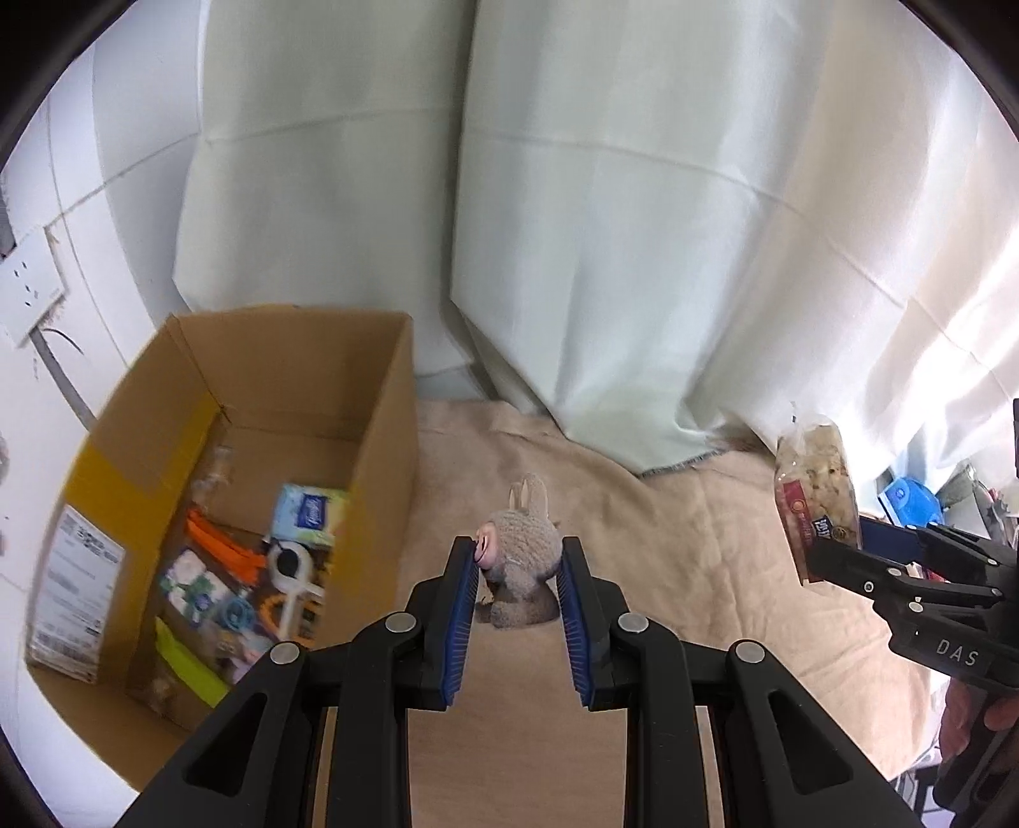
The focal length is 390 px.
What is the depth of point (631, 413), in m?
0.448
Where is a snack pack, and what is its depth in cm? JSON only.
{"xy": [812, 438], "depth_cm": 17.3}
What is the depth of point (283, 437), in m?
0.361
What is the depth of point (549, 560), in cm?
11.4
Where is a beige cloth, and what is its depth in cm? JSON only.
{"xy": [695, 550], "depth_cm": 36.8}
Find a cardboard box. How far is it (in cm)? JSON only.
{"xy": [309, 392], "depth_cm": 32.2}
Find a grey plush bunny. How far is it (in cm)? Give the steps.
Pixel: (518, 550)
Opposite edges: (475, 550), (560, 550)
Span in pixels = 560 - 475 = 85 px
Real span ≈ 2.6 cm
Distance from the camera = focal length * real span / span in pixels = 390 * 2.6 / 85 = 11.9 cm
